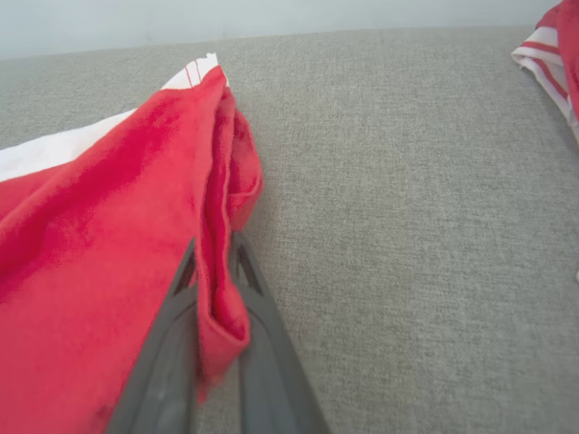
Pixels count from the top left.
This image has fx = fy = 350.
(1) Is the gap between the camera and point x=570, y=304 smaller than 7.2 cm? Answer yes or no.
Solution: no
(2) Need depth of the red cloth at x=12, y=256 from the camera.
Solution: The camera is 13.2 cm from the red cloth at x=12, y=256.
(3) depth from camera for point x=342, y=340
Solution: I'd say 12.8 cm.
